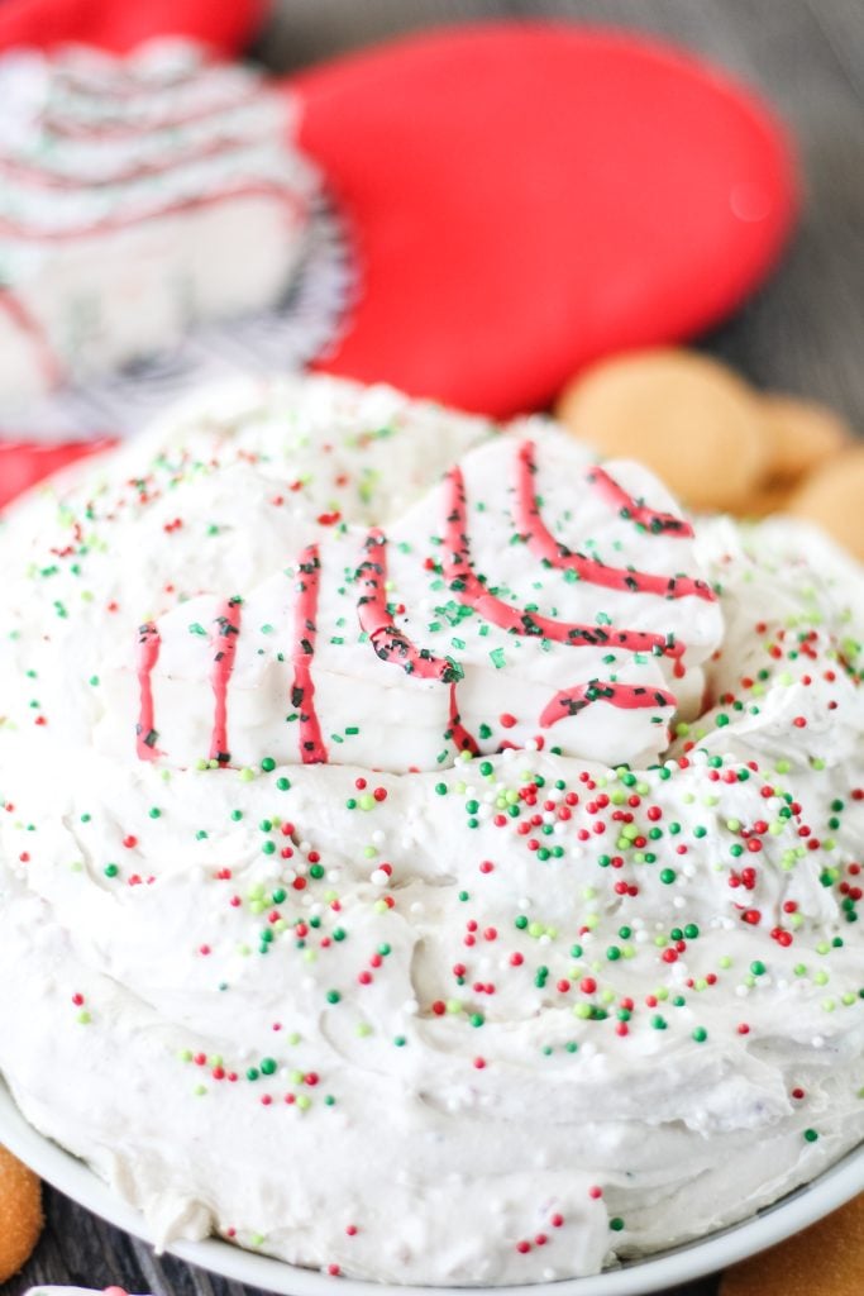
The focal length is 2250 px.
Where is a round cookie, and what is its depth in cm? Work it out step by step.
Pixel: (672, 422)
Opposite edges: (577, 380), (763, 463)
Span in the image = sqrt((763 - 577)^2 + (463 - 380)^2) = 204 px
Real span: about 3.7 cm
Depth = focal length * real span / span in the image = 2250 * 3.7 / 204 = 40.8 cm
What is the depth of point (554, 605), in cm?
30.8
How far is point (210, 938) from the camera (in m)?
0.29
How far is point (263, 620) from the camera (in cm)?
30.1
